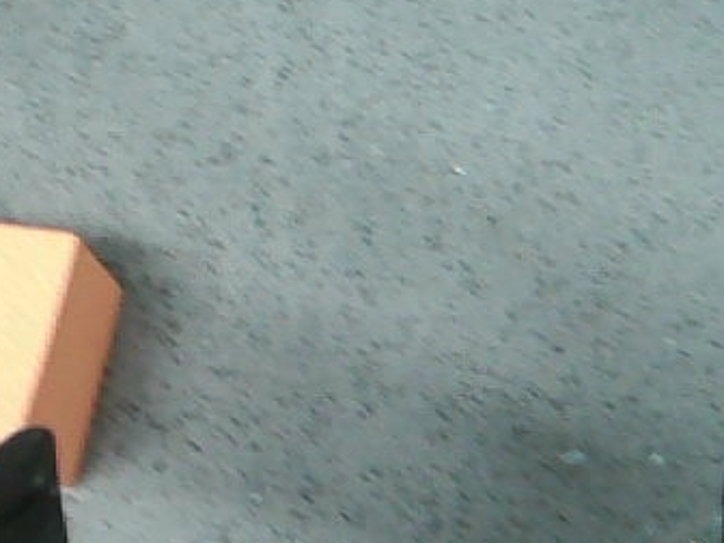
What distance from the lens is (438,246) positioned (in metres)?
0.331

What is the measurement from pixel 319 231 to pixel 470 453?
81 millimetres

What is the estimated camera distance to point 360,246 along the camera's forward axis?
1.081 ft

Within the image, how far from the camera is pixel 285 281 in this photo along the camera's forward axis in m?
0.326

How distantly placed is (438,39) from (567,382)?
0.120m

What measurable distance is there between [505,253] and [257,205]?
0.259ft

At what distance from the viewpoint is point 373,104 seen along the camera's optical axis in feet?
1.124

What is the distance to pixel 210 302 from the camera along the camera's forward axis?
0.323 m

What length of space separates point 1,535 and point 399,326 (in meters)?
0.231

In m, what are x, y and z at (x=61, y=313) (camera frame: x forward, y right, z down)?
(0.262, -0.073, 0.010)

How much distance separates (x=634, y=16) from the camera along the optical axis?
356 mm

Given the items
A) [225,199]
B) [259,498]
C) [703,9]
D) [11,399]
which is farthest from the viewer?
[703,9]

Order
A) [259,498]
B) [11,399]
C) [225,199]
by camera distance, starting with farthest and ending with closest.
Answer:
[225,199] > [259,498] > [11,399]

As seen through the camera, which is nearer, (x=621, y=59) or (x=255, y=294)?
(x=255, y=294)

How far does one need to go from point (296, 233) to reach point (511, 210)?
0.225ft

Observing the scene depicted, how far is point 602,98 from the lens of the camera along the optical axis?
0.347 m

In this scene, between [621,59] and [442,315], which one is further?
[621,59]

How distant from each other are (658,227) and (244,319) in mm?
133

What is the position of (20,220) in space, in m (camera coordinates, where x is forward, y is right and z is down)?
(0.326, -0.104, -0.016)

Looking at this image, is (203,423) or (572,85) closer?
(203,423)

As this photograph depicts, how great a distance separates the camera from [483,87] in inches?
13.63

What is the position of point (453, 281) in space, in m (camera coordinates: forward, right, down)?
(0.328, 0.028, 0.003)

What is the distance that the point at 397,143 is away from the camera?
1.113 feet
